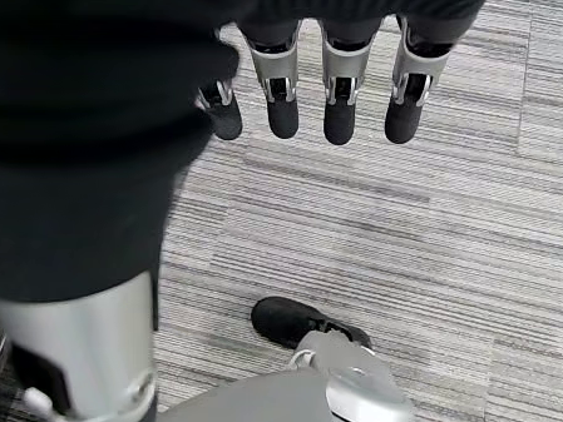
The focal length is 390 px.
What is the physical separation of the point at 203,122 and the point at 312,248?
1.853 ft

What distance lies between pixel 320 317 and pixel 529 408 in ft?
1.039

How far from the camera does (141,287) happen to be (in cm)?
7.4

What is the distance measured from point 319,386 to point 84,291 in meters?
0.206

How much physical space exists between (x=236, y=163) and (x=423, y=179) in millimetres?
315

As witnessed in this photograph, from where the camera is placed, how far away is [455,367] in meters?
0.548

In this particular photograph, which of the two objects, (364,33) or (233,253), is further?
(233,253)

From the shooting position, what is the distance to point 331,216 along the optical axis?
638mm

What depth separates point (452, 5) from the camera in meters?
0.084

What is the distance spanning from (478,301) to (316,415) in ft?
1.486

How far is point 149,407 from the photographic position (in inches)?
3.46

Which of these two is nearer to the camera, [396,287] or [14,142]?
[14,142]

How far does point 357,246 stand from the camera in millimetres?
617

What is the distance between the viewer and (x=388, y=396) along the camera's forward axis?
0.298 meters

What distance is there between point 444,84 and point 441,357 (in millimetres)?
460

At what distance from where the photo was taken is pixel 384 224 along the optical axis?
2.045ft

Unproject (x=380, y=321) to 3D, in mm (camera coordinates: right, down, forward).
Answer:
(149, 165, 579)

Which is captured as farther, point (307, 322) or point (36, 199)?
point (307, 322)

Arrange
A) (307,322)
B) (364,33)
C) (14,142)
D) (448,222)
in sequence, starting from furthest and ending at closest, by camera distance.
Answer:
(448,222), (307,322), (364,33), (14,142)

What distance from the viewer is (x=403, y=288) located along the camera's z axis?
59.0 centimetres

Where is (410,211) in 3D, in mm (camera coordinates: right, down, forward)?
(209, 0, 626)

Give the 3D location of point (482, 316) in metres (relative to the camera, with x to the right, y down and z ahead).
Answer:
(0.299, 0.157, 0.565)

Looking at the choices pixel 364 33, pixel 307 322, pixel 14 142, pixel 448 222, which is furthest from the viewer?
pixel 448 222
